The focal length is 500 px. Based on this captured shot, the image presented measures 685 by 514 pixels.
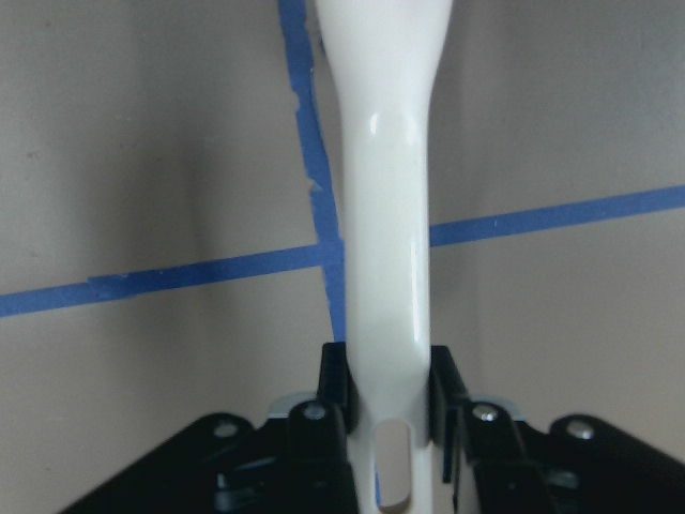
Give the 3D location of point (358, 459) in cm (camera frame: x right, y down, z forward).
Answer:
(0.2, 5.6, 13.8)

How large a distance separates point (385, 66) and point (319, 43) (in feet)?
0.210

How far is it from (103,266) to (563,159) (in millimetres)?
195

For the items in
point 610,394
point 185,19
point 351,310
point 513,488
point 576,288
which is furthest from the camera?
point 610,394

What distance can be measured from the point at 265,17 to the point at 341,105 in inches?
2.54

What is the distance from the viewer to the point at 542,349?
0.777ft

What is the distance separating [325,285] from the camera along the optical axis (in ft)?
0.714

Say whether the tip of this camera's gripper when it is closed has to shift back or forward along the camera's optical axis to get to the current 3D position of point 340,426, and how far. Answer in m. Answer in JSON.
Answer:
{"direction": "back", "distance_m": 0.048}

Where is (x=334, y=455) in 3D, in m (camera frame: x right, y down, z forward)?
(-0.003, 0.039, 0.097)

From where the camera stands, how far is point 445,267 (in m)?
0.219

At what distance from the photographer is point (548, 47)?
0.625 ft

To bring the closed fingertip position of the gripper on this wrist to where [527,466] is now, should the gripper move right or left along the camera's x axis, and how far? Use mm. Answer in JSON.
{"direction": "right", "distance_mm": 19}

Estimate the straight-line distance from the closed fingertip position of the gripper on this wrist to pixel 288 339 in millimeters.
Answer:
77

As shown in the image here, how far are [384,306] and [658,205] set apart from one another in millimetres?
151

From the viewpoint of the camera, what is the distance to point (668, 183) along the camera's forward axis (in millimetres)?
213

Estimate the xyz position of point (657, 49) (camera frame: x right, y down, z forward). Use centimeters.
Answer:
(11.9, -8.0, 19.4)

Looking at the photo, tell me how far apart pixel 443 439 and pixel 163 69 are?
158mm

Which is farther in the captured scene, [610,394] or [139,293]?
[610,394]

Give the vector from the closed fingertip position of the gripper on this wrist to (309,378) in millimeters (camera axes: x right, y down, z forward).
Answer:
(-31, 19, 74)

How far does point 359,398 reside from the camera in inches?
5.48

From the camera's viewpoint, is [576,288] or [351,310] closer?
[351,310]

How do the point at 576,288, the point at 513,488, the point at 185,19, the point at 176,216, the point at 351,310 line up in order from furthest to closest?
1. the point at 576,288
2. the point at 176,216
3. the point at 185,19
4. the point at 351,310
5. the point at 513,488

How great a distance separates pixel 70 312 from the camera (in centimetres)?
21.3

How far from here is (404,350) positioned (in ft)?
0.452

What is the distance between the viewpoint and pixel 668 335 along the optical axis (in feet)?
0.786

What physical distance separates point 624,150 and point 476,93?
6.8cm

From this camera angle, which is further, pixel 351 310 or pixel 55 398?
pixel 55 398
